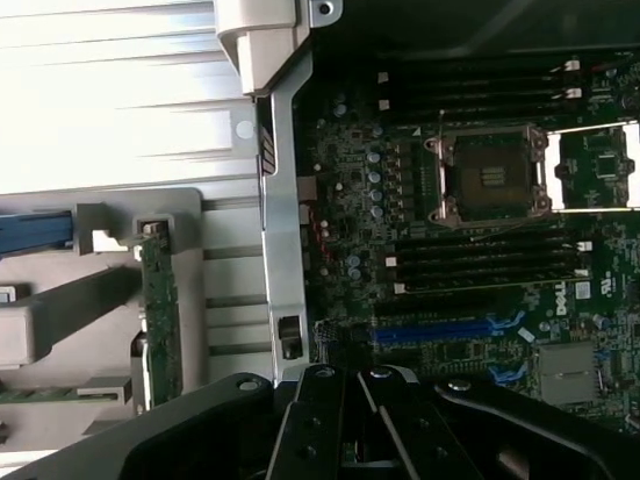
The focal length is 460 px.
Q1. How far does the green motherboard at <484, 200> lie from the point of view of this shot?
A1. 13.9 inches

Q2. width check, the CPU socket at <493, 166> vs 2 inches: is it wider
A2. Yep

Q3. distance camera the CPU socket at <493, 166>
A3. 13.8 inches

